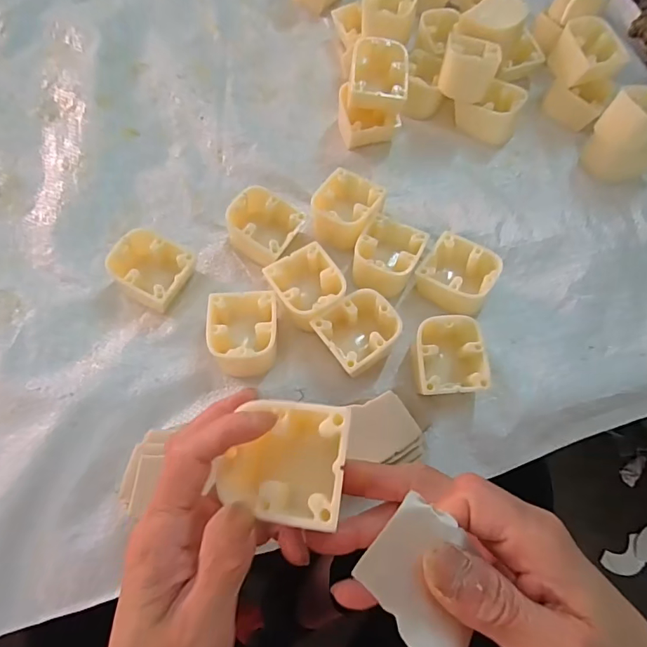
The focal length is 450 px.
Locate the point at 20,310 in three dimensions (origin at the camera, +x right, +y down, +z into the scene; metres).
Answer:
(-0.230, -0.010, 0.348)

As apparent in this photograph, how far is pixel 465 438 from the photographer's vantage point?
330 mm

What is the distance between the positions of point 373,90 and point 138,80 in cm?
24.3

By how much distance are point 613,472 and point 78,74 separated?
1.20 m

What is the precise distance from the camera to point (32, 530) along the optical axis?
0.29 m

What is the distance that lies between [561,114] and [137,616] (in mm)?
530

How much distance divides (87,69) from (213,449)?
0.46m

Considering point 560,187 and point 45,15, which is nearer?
point 560,187

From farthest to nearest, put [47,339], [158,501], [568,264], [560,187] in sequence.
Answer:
[560,187]
[568,264]
[47,339]
[158,501]

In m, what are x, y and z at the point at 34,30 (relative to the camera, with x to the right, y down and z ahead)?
(-0.309, -0.312, 0.497)

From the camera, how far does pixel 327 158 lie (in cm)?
44.0

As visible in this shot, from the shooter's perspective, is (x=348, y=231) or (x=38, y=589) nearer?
(x=38, y=589)

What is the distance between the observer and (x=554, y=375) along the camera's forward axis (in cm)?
34.5

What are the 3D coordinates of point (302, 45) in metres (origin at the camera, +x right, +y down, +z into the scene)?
(-0.023, -0.305, 0.506)

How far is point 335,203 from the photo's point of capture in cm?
40.0

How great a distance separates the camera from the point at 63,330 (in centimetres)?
34.7

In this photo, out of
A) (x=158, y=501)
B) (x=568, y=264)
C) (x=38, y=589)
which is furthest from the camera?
(x=568, y=264)

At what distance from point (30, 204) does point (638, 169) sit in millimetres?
554

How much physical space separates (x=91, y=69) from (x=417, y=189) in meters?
0.35

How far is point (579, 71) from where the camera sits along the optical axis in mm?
423

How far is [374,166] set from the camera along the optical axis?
43.6 cm

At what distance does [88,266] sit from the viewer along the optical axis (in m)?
0.38
